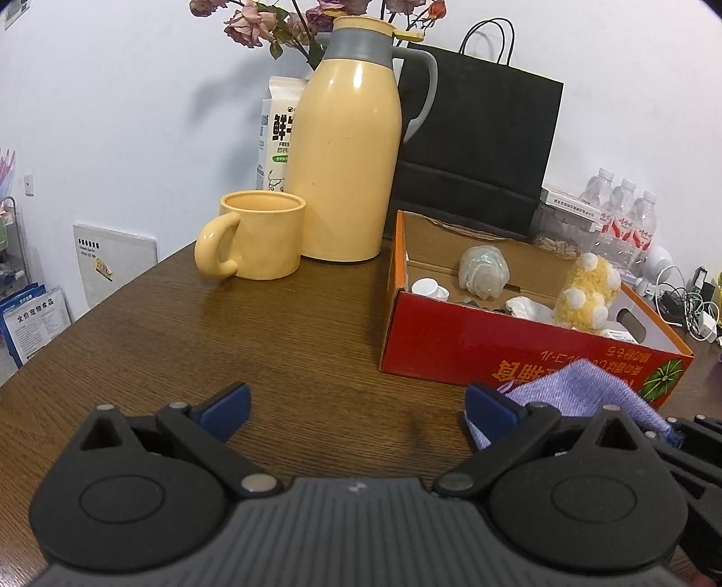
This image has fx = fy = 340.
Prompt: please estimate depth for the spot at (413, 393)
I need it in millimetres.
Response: The camera is 235 mm from the spot at (413, 393).

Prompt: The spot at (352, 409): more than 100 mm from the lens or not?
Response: yes

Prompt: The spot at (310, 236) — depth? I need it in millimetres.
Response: Estimated at 390 mm.

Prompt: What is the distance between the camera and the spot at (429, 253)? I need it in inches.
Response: The spot at (429, 253) sits about 16.8 in away.

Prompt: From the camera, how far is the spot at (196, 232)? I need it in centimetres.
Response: About 72.6 cm.

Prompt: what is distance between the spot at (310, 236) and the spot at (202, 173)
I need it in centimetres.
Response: It comes to 44.5 cm.

